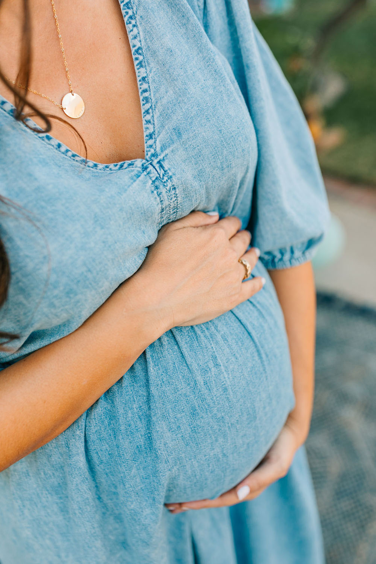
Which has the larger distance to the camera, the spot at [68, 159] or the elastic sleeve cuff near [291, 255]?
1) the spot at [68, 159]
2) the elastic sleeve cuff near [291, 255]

2

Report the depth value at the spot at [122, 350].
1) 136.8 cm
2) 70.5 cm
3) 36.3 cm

2

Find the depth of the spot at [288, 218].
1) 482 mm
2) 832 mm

2

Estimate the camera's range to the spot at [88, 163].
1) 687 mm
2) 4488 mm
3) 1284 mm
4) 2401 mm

1

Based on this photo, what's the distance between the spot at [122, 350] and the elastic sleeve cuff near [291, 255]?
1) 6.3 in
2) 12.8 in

2

